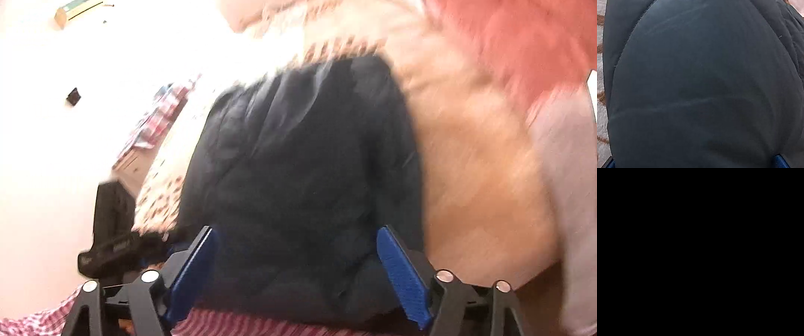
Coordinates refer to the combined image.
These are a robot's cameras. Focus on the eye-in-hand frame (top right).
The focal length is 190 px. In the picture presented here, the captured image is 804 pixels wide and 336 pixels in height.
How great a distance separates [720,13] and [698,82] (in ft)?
0.14

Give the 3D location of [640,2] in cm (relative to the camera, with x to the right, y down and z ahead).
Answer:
(-3.7, -5.3, 10.6)

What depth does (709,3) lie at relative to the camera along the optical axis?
96 mm

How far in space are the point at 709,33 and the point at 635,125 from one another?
61 millimetres

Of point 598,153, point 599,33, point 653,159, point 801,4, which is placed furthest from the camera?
point 801,4

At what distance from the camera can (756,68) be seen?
10.2 centimetres

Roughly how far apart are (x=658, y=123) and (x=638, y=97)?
1.8 centimetres

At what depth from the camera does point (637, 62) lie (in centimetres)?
9.5

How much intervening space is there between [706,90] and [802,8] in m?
0.76

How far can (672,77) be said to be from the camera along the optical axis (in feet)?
0.30

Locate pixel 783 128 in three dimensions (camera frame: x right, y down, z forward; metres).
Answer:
(0.055, 0.028, 0.112)

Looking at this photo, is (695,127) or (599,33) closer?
(695,127)

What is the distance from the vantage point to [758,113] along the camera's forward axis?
0.10 metres

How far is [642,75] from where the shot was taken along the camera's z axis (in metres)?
0.09

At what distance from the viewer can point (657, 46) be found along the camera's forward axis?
3.69 inches

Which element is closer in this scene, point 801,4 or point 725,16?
point 725,16

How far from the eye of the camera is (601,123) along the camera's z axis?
12.5 cm
